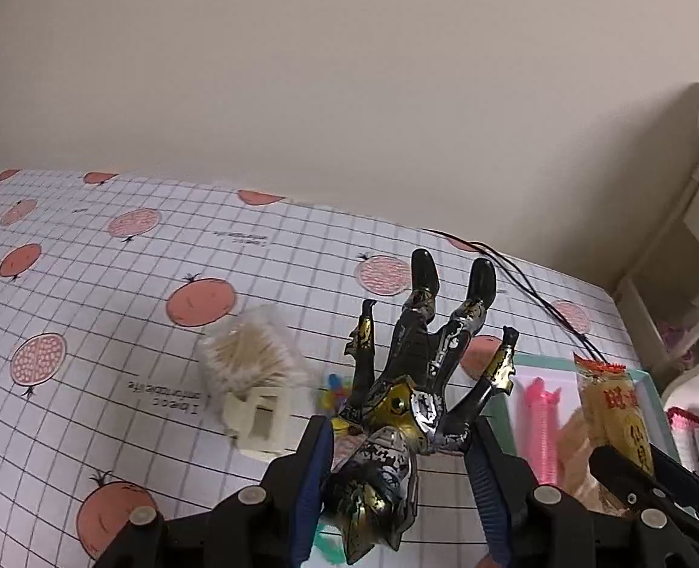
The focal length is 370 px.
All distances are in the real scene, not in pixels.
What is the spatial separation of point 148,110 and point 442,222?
0.520 metres

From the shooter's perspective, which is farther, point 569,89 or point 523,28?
point 569,89

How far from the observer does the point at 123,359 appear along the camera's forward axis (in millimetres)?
280

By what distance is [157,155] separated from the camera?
0.546m

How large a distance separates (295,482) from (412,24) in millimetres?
501

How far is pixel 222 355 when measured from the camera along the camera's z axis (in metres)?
0.271

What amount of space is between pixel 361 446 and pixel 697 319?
861mm

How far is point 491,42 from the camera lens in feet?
1.258

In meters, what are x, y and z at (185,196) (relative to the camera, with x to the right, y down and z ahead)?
(-0.229, -0.125, 0.472)

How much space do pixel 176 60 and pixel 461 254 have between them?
1.691 ft

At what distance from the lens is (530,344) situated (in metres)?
0.381

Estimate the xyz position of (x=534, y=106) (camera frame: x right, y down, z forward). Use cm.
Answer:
(24.3, -25.6, 42.6)

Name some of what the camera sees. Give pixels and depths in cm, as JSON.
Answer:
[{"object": "fruit-print grid tablecloth", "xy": [95, 303], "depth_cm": 31.7}]

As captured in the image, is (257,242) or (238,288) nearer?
(238,288)

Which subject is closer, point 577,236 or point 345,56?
point 345,56

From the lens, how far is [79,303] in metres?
0.312

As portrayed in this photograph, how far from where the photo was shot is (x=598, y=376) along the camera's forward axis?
166mm

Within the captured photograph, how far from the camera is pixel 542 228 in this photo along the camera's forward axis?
0.544 m
